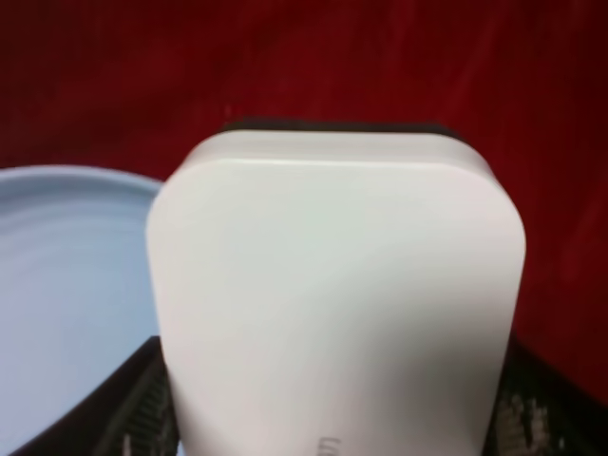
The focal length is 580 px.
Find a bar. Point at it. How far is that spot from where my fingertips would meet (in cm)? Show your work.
Where the fingertips would meet: at (317, 372), depth ≈ 12.0 cm
Bar: at (332, 294), depth ≈ 9.6 cm
Ahead = object depth − fingertip depth = 9.6 − 12.0 = -2.4 cm
Right of the fingertips ≈ 0.2 cm
Down from the fingertips ≈ -1.9 cm
Straight-line distance = √(ahead² + right² + down²) = √((-2.4)² + 0.2² + (-1.9)²) = 3.1 cm
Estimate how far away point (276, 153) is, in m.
0.09
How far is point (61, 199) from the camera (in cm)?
21.8
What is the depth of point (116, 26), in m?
0.21
